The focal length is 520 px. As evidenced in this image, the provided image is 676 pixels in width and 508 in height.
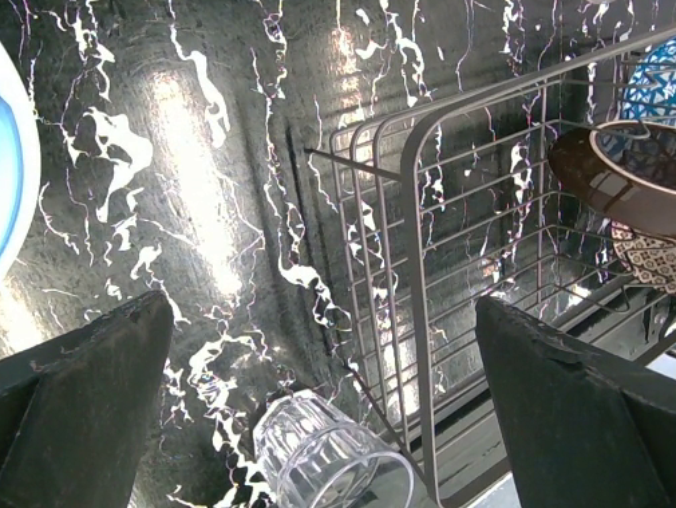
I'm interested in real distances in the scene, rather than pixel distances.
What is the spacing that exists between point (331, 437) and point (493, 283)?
213mm

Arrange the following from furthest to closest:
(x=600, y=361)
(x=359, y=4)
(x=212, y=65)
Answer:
(x=359, y=4), (x=212, y=65), (x=600, y=361)

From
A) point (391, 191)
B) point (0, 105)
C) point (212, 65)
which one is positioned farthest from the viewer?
point (391, 191)

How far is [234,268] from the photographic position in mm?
325

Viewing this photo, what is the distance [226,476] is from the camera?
0.373m

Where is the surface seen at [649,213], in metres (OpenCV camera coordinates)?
(0.203, -0.026, 0.337)

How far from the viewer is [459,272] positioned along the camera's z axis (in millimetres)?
440

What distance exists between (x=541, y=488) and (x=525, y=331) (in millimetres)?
32

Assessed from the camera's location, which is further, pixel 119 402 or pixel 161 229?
pixel 161 229

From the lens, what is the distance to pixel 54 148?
0.250 m

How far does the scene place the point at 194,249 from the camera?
0.306 meters

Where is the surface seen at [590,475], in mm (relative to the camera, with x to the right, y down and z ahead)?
(42, 36, 87)

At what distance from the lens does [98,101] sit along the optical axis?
0.254m

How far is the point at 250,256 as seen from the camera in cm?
32.8

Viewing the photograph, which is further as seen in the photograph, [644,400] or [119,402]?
[119,402]

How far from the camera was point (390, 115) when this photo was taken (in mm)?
351

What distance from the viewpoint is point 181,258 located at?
303 millimetres

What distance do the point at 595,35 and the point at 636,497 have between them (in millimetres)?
464

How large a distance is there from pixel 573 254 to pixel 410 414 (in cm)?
23.2

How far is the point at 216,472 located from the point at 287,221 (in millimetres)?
183

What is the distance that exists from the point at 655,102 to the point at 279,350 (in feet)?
1.242

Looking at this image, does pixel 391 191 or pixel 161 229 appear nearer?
pixel 161 229

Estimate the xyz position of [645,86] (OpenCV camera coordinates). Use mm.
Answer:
(255, -139, 426)
